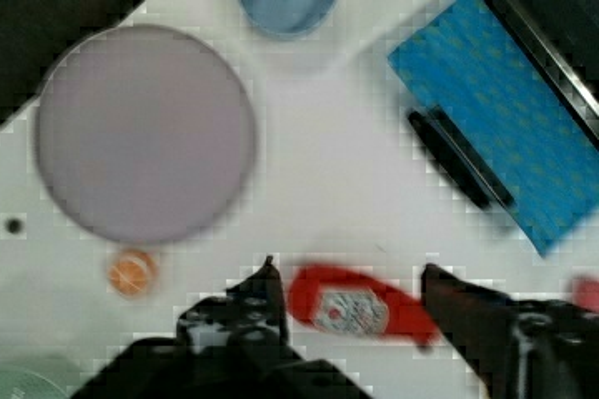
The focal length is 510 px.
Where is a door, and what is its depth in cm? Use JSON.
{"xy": [509, 125], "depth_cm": 52.4}
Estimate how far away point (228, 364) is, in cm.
10.6
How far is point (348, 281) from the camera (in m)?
0.552
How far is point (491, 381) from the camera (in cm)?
13.3
